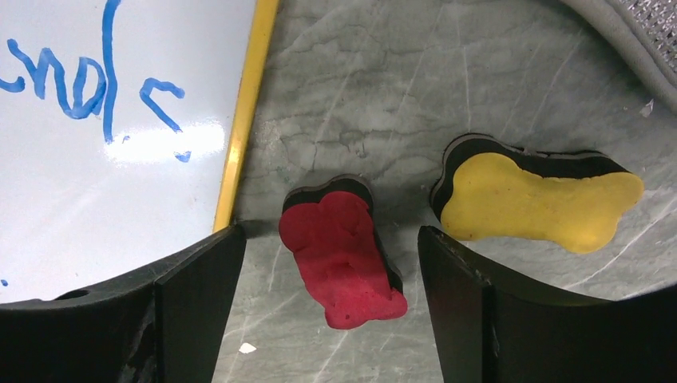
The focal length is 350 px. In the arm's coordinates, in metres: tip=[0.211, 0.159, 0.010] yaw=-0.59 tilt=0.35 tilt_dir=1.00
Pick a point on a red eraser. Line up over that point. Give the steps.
Red eraser: pixel (343, 255)
Going straight down, the gripper lands at: (331, 233)
Offset right in the picture ~ 0.005 m
Offset up in the picture ~ 0.005 m, ignoring height (the point only appears below the landing spot because of the viewpoint)
Picture right, in the arm's axes = (cos(yaw), sin(yaw)) = (cos(-0.59), sin(-0.59)) = (0.831, -0.556)
Picture up, in the arm's axes = (-sin(yaw), cos(yaw)) = (0.556, 0.831)
Move = offset right * picture right + offset up * picture up = 0.005 * (0.831, -0.556) + 0.005 * (0.556, 0.831) = (0.007, 0.001) m
Goal = tip + move = (0.211, 0.159) + (0.007, 0.001) = (0.218, 0.160) m
Length of the move = sqrt(0.007**2 + 0.001**2) = 0.007 m
Lined up to begin with (within 0.02 m)? 0.007 < 0.02, so yes
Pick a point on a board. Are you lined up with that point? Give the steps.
Board: pixel (120, 200)
Going straight down, the gripper lands at: (331, 233)
Offset right in the picture ~ -0.084 m
Offset up in the picture ~ 0.018 m
Picture right, in the arm's axes = (cos(yaw), sin(yaw)) = (cos(-0.59), sin(-0.59)) = (0.831, -0.556)
Picture up, in the arm's axes = (-sin(yaw), cos(yaw)) = (0.556, 0.831)
Move = offset right * picture right + offset up * picture up = -0.084 * (0.831, -0.556) + 0.018 * (0.556, 0.831) = (-0.060, 0.062) m
Goal = tip + move = (0.211, 0.159) + (-0.060, 0.062) = (0.151, 0.221) m
Length of the move = sqrt((-0.060)**2 + 0.062**2) = 0.086 m
Lined up (within 0.02 m)? 0.086 >= 0.02, so no
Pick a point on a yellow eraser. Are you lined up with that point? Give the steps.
Yellow eraser: pixel (536, 200)
Going straight down, the gripper lands at: (331, 233)
Offset right in the picture ~ 0.076 m
Offset up in the picture ~ 0.025 m
Picture right, in the arm's axes = (cos(yaw), sin(yaw)) = (cos(-0.59), sin(-0.59)) = (0.831, -0.556)
Picture up, in the arm's axes = (-sin(yaw), cos(yaw)) = (0.556, 0.831)
Move = offset right * picture right + offset up * picture up = 0.076 * (0.831, -0.556) + 0.025 * (0.556, 0.831) = (0.077, -0.021) m
Goal = tip + move = (0.211, 0.159) + (0.077, -0.021) = (0.288, 0.138) m
Length of the move = sqrt(0.077**2 + (-0.021)**2) = 0.080 m
Lined up (within 0.02 m)? 0.080 >= 0.02, so no
